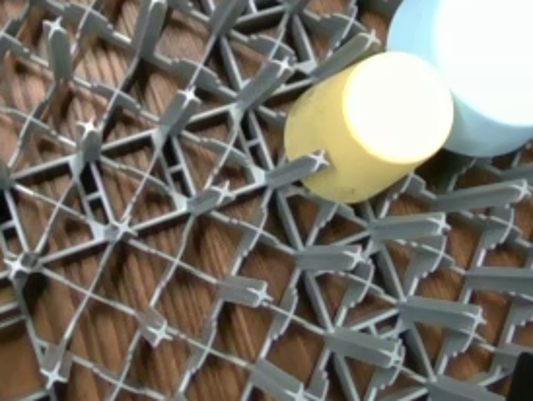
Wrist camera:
Estimate the yellow cup's real width, not how big it looks in the image.

6.7cm

